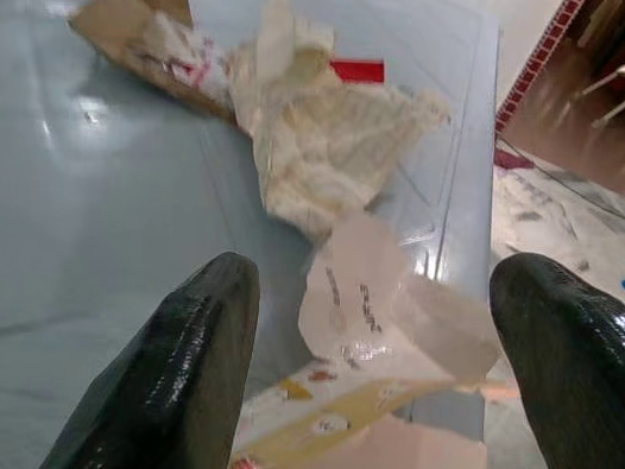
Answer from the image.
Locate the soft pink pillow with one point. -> I don't see a soft pink pillow.
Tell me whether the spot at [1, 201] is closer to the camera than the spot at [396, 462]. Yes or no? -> no
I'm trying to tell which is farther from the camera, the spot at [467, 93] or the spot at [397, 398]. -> the spot at [467, 93]
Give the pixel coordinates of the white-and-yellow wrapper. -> [365, 316]
